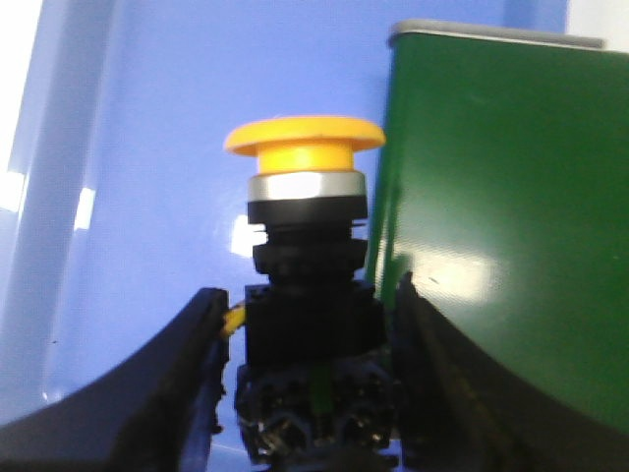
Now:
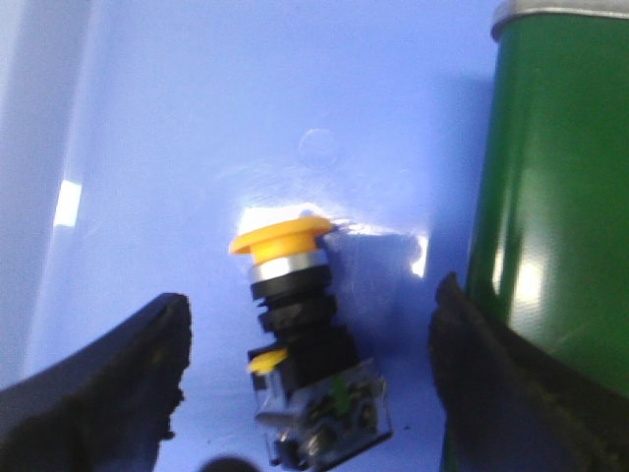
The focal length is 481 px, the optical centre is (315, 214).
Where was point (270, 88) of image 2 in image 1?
[248, 82]
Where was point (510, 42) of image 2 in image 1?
[398, 53]
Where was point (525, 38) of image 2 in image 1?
[405, 49]
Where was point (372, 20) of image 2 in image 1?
[324, 34]
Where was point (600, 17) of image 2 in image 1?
[449, 37]
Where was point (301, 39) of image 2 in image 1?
[271, 46]
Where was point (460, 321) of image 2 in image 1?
on the gripper
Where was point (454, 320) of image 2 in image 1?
on the gripper
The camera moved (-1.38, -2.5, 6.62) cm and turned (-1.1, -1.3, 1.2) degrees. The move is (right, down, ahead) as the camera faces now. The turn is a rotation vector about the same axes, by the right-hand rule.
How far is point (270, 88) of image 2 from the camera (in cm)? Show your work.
Same point in image 1: (248, 82)
Lens distortion: small
With the camera's turn undone = (248, 82) rotated by (1.1, 1.3, -1.2) degrees = (256, 74)
Disparity in x = 256 - 270 = -14 px
Pixels from centre = 256 - 315 = -59 px
Depth = (focal length * move right - pixels from centre * move ahead) / disparity = (481 * (-1.38) - (-59) * 6.62) / (-14) = (-663.78 - (-390.58)) / (-14) = -273.2 / (-14) = 19.5 cm
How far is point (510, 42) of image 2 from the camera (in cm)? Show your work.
Same point in image 1: (398, 53)
Lens distortion: small
With the camera's turn undone = (398, 53) rotated by (1.1, 1.3, -1.2) degrees = (406, 40)
Disparity in x = 406 - 510 = -104 px
Pixels from centre = 406 - 315 = 91 px
Depth = (focal length * move right - pixels from centre * move ahead) / disparity = (481 * (-1.38) - 91 * 6.62) / (-104) = (-663.78 - 602.42) / (-104) = -1266.2 / (-104) = 12.2 cm
